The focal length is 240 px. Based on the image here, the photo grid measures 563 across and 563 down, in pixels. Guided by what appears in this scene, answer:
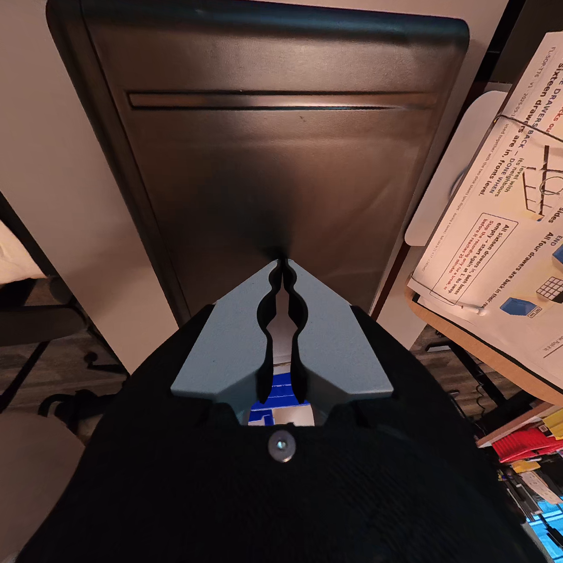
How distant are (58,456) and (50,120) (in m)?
0.41

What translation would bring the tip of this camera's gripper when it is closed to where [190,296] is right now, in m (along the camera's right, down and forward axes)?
(-0.061, 0.024, 0.006)

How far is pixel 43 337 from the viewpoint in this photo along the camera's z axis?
0.48 meters

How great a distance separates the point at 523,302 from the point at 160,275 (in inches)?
14.82

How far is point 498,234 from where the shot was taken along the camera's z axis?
0.26 metres

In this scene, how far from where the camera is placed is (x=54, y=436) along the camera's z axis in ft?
1.07

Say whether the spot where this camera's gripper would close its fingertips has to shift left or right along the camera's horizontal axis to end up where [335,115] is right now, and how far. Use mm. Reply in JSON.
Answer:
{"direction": "right", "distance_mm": 25}

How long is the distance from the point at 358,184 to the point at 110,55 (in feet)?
0.38

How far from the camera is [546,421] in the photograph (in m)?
1.35

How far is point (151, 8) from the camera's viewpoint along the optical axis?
0.08 m

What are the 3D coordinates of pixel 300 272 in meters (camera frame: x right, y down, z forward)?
(0.009, -0.005, 0.117)

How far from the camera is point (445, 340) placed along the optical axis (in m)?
2.22

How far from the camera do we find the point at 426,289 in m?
0.34

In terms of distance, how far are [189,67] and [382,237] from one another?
0.435ft

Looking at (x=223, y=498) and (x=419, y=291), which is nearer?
(x=223, y=498)

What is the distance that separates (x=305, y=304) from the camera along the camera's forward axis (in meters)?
0.10

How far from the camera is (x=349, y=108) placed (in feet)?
0.35

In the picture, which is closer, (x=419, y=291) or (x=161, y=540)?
(x=161, y=540)

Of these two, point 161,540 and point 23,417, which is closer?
point 161,540

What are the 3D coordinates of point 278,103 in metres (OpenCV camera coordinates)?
(-0.001, -0.076, 0.101)

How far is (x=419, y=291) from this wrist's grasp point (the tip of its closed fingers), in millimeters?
289

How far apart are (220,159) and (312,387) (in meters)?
0.10

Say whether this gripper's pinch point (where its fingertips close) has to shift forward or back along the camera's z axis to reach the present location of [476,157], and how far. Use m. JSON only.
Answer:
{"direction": "forward", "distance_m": 0.093}

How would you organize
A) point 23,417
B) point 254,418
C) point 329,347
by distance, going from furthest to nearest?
point 254,418 > point 23,417 > point 329,347

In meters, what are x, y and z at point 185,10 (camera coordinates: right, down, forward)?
(-0.033, -0.094, 0.082)

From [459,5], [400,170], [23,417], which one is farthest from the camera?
[23,417]

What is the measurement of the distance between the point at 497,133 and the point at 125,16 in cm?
30.6
